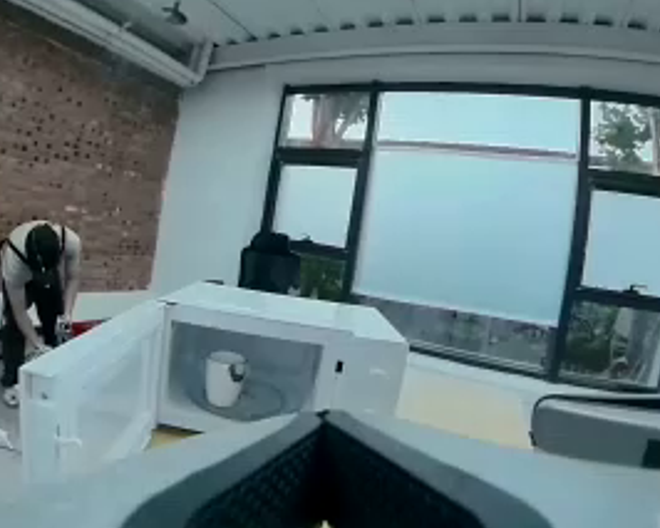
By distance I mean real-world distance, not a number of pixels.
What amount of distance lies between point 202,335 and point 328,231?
242.1cm

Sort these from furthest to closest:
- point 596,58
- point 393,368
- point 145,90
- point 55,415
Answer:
1. point 145,90
2. point 596,58
3. point 393,368
4. point 55,415

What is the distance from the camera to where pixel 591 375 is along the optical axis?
7.994 feet

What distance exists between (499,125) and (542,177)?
0.502 metres

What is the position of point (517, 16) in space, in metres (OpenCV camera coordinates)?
(1.312, -1.676, 2.130)

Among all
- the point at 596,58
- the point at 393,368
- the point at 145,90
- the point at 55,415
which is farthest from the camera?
the point at 145,90

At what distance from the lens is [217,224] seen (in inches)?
129.38

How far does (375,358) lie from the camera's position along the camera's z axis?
25.12 inches

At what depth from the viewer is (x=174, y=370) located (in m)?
0.684

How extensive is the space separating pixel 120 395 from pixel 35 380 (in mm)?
221

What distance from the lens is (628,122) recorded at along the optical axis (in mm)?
2246

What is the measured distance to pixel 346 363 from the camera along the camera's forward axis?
25.54 inches

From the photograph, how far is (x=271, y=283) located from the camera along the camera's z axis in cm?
279.0

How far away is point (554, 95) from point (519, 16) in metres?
0.653

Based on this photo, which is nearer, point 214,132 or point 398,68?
point 398,68

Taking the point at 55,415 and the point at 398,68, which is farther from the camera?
the point at 398,68

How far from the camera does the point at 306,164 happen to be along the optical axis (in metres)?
3.157

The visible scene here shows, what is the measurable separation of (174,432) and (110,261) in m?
2.929

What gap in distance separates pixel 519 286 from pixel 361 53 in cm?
213.7

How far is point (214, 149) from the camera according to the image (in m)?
3.288

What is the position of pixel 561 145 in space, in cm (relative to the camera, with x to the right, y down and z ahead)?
(171.8, -85.3, 245.7)

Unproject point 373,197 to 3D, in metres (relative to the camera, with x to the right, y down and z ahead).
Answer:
(0.353, -0.539, 2.976)

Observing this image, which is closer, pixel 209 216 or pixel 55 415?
pixel 55 415
